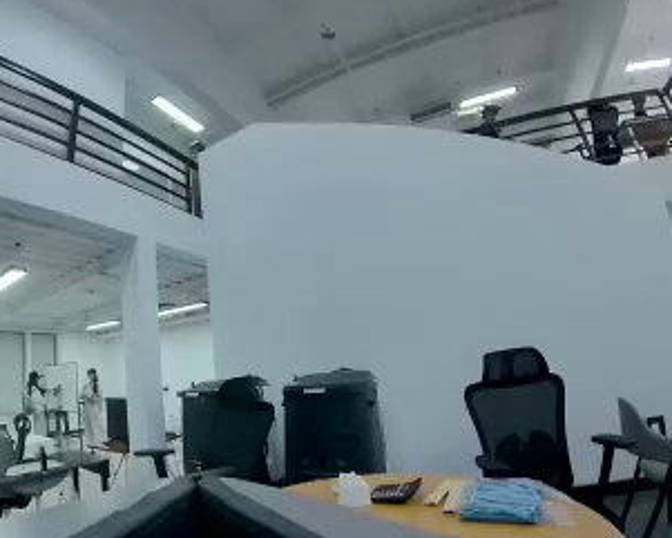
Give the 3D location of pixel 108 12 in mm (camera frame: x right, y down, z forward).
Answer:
(-2002, -2720, 2475)

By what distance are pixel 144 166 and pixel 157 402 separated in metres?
2.015

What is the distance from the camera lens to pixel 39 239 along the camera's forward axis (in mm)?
2186

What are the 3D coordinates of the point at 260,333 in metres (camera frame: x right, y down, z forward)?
(-0.591, 0.520, 2.644)

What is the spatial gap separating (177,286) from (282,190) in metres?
2.391

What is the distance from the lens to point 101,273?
290.9cm

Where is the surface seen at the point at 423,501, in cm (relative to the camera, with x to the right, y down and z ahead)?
(26.8, 59.1, 81.1)

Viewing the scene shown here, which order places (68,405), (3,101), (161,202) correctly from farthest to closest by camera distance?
(68,405) → (161,202) → (3,101)

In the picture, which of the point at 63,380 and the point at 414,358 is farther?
the point at 63,380

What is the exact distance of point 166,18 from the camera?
3.235m

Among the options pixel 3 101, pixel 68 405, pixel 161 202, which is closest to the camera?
pixel 3 101

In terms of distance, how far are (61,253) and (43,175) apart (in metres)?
1.279

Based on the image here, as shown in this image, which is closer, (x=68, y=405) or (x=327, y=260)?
(x=327, y=260)

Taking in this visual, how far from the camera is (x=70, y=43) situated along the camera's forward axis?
2197 mm

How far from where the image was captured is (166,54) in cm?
323.2

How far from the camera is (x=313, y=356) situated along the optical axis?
2.484 m

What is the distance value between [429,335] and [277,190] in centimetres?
166.3

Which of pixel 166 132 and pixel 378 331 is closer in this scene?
pixel 378 331

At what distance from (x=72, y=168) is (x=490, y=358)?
9.174 feet

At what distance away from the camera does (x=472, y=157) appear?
253.9 centimetres

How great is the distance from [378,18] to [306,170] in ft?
10.022

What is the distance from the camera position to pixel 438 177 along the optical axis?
8.408ft

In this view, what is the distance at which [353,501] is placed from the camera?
0.825 meters
